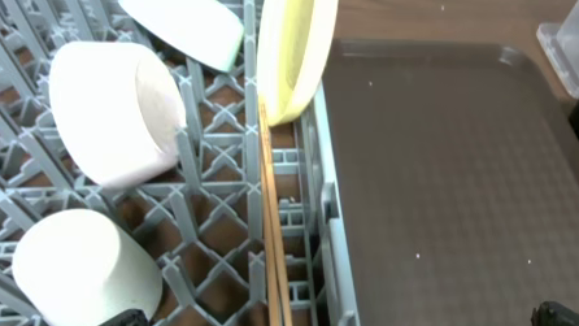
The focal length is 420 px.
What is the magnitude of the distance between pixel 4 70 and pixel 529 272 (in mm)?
523

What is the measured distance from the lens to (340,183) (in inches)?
16.39

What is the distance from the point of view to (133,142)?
309 millimetres

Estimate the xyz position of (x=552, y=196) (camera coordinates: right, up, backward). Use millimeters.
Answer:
(279, -36, -419)

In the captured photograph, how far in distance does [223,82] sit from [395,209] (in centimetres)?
22.7

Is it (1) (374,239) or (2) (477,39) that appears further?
(2) (477,39)

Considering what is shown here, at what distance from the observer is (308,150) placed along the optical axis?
0.37 metres

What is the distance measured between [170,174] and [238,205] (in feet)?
0.23

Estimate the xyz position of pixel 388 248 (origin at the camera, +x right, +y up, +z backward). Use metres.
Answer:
(0.092, -0.079, -0.379)

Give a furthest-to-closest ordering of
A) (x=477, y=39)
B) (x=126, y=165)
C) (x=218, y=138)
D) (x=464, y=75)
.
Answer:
(x=477, y=39) > (x=464, y=75) > (x=218, y=138) > (x=126, y=165)

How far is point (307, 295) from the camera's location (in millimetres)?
346

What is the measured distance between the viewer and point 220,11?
15.83 inches

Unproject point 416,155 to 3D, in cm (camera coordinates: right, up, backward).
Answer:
(13.6, 0.8, -44.2)

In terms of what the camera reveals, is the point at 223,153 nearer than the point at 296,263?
No

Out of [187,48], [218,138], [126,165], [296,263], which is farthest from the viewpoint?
[218,138]

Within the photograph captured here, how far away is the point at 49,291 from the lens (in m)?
0.24

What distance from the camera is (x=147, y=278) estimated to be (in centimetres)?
30.5

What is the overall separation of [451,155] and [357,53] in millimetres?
174

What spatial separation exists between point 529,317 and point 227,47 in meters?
0.37

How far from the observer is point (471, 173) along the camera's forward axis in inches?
17.00

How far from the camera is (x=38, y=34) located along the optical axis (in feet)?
1.52

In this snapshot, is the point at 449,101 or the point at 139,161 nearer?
the point at 139,161

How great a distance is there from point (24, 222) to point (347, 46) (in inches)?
14.86
